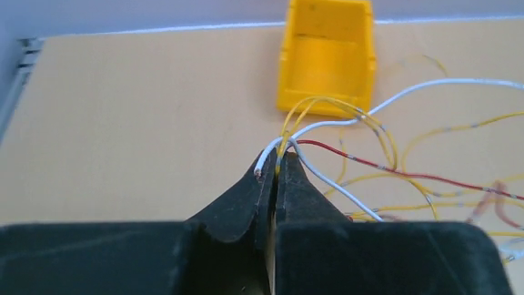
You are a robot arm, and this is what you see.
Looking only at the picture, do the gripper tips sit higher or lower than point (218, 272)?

The gripper tips are higher in the picture.

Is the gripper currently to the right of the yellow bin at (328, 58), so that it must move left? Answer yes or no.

No.

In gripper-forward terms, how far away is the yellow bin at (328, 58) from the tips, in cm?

Ignoring sideways offset, the yellow bin at (328, 58) is ahead of the fingertips along the gripper's pointing direction by 34.1 centimeters.

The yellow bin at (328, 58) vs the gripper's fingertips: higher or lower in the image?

In the image, the yellow bin at (328, 58) appears higher than the gripper's fingertips.

